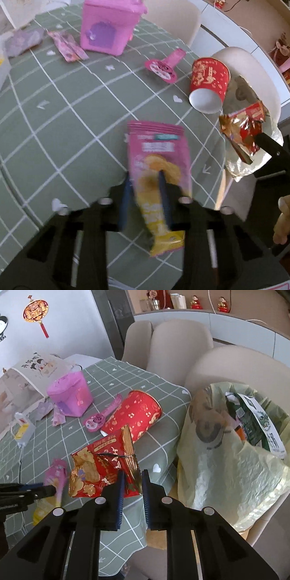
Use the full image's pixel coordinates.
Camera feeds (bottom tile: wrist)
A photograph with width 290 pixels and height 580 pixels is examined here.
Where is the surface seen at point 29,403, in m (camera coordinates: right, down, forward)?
(-0.543, -0.159, 0.472)

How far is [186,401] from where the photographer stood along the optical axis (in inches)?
10.60

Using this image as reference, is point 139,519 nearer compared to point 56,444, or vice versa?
point 139,519

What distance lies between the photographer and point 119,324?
1273 mm

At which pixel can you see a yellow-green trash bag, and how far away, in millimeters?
(232, 468), 120 millimeters

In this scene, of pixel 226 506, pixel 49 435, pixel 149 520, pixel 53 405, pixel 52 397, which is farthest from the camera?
pixel 53 405

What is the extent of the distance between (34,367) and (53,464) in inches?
22.36

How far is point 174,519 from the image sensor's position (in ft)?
0.201

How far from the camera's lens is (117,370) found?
0.434m

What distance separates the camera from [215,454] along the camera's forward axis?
142 millimetres

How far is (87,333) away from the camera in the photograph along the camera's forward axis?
1489mm

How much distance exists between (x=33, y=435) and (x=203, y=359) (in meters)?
0.486

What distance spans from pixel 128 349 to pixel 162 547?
52.35 inches

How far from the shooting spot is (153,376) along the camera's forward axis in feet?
1.162

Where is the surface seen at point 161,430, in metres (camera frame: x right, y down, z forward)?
(0.028, -0.008, 0.233)

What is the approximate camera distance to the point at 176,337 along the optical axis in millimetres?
657

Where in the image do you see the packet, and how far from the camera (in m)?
[56,475], 0.186 m

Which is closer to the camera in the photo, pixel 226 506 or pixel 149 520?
pixel 149 520

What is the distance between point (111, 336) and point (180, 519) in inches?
86.28

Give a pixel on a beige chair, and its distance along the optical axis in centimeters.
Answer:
(232, 363), 22.2 centimeters
